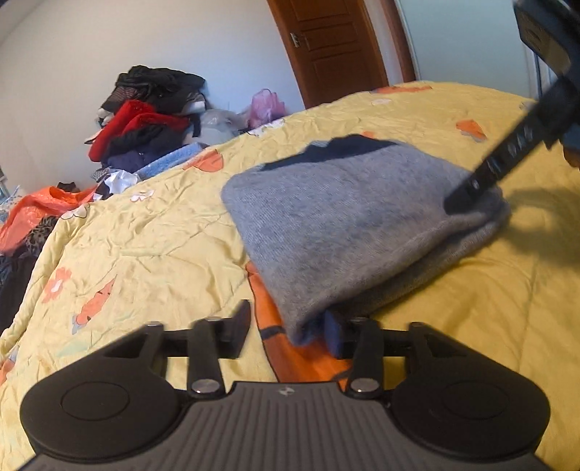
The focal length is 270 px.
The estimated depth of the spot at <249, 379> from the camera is 15.2 centimetres.
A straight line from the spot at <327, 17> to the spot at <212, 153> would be 221.8 centimetres long.
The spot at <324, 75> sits 208.7 centimetres from the camera.
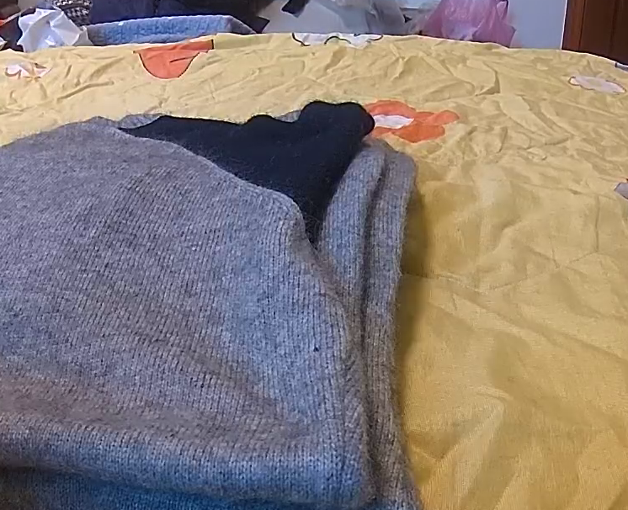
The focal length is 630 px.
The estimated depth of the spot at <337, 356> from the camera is 14.7 centimetres.
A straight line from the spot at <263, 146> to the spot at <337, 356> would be 14.7 centimetres long.
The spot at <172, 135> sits 32.5 centimetres from the camera.
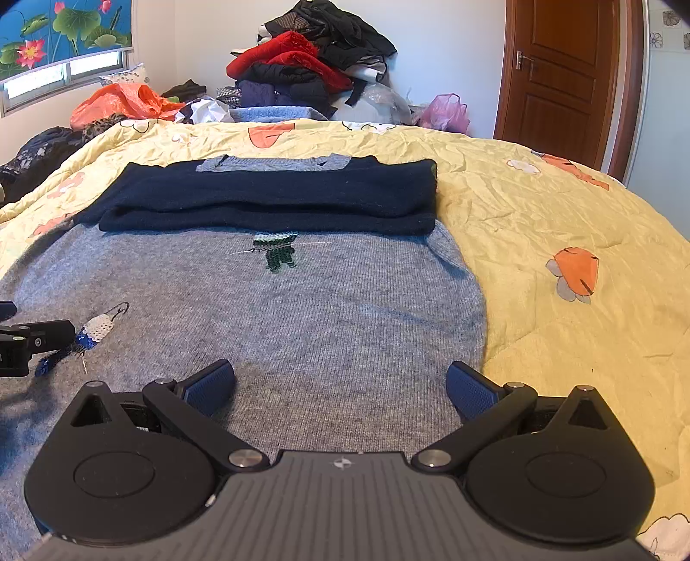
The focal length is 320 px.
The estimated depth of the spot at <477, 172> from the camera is 38.1 centimetres.
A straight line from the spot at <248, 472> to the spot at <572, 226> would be 36.5 centimetres long.
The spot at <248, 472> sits 5.3 centimetres from the camera.
